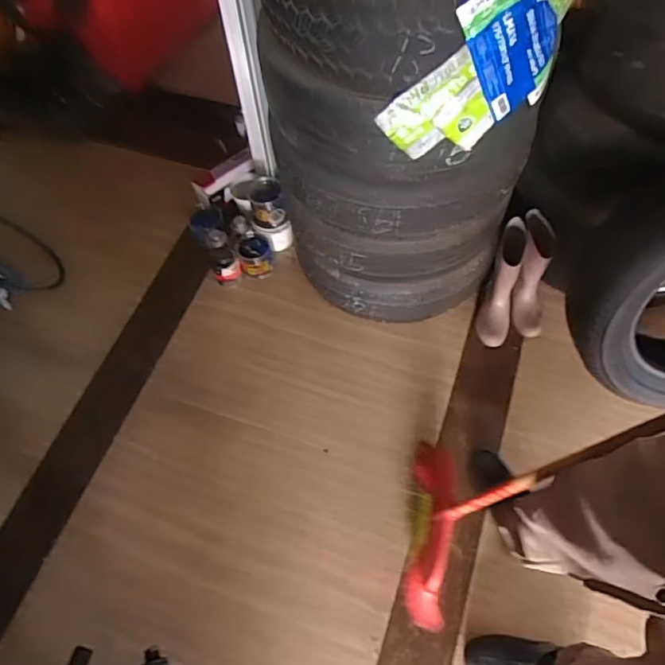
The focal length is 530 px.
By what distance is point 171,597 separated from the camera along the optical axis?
1.16 metres

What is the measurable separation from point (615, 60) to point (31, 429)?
159.2 centimetres

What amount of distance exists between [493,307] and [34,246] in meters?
1.27

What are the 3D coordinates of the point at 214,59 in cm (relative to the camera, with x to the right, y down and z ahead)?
(-41.2, -95.3, 184.9)

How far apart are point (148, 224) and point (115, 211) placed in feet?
0.38

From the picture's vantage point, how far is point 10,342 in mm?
1358

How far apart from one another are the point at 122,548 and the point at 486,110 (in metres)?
1.20

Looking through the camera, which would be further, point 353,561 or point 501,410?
point 501,410

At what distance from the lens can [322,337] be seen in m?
1.48

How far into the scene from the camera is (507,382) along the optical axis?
4.670ft

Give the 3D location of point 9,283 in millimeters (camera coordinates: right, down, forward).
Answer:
(-852, -129, 1398)

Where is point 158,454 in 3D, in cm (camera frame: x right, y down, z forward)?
(-43.9, 30.9, 134.1)

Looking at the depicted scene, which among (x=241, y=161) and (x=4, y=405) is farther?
(x=241, y=161)

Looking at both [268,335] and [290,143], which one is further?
[268,335]

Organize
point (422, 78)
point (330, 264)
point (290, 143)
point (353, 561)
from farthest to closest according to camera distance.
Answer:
1. point (330, 264)
2. point (353, 561)
3. point (290, 143)
4. point (422, 78)

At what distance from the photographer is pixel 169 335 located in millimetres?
1500

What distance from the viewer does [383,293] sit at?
4.510ft

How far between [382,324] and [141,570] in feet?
2.79

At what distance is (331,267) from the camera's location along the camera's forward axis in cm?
136.2

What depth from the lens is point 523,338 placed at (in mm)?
1455

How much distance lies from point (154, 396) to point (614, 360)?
112.6 cm

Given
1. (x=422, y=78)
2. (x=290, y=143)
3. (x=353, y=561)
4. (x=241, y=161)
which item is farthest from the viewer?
(x=241, y=161)

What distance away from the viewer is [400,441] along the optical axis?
1364 mm
